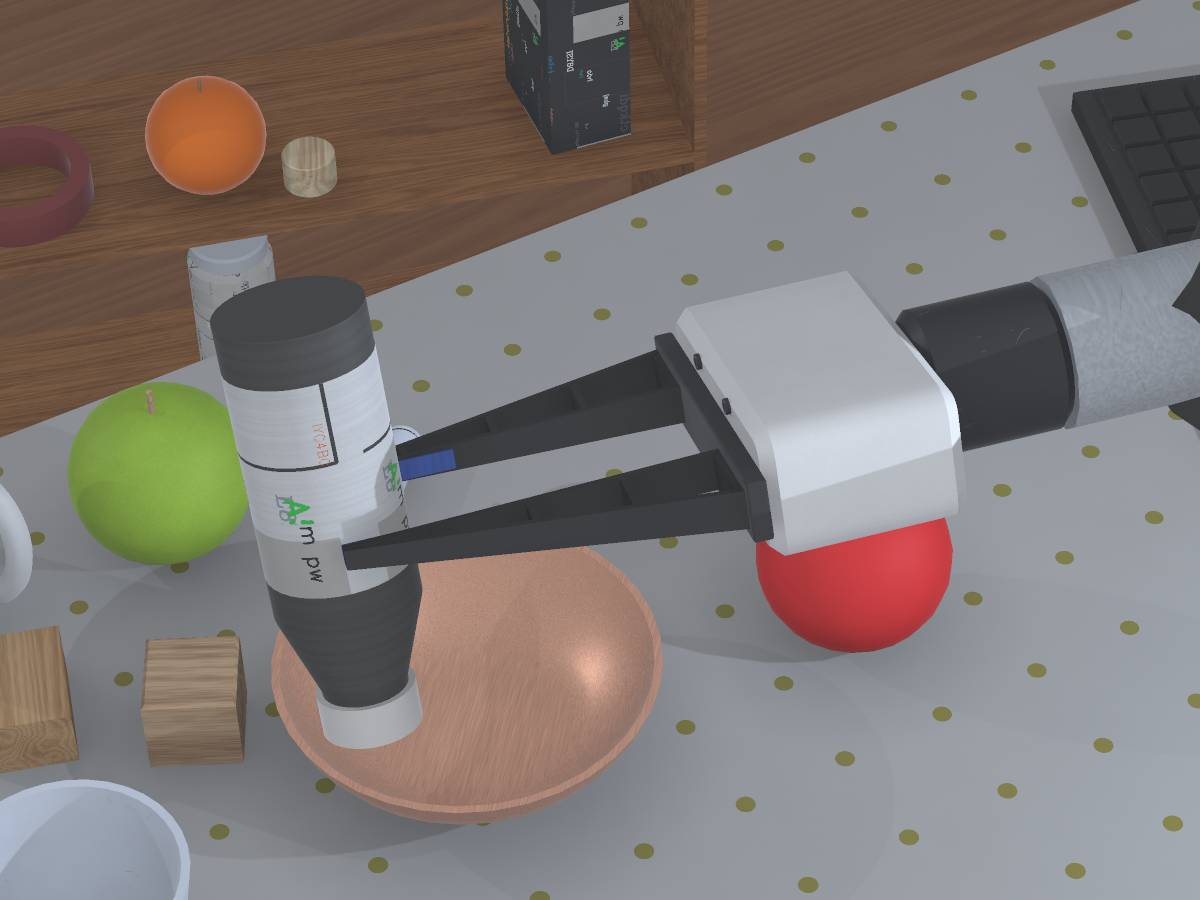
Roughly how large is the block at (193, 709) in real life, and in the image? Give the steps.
True span ≈ 4.6 cm
Edge pixels: (191, 638), (196, 764)
Span in pixels = √((196 − 191)² + (764 − 638)²) = 126 px
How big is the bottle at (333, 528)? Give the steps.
True span ≈ 14.1 cm
Edge pixels: (281, 280), (379, 746)
Span in pixels = √((379 − 281)² + (746 − 280)²) = 476 px
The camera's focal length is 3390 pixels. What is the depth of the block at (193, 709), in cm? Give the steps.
Distance = focal length × true span / span in pixels = 3390 × 4.6 / 126 = 123.8 cm
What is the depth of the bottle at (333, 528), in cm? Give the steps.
Distance = focal length × true span / span in pixels = 3390 × 14.1 / 476 = 100.4 cm
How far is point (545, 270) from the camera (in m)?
1.43
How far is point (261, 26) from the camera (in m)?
2.89
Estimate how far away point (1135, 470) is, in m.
1.34
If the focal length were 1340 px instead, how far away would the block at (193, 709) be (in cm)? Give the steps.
Distance = focal length × true span / span in pixels = 1340 × 4.6 / 126 = 48.9 cm
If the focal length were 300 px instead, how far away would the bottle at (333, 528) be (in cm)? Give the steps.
Distance = focal length × true span / span in pixels = 300 × 14.1 / 476 = 8.9 cm
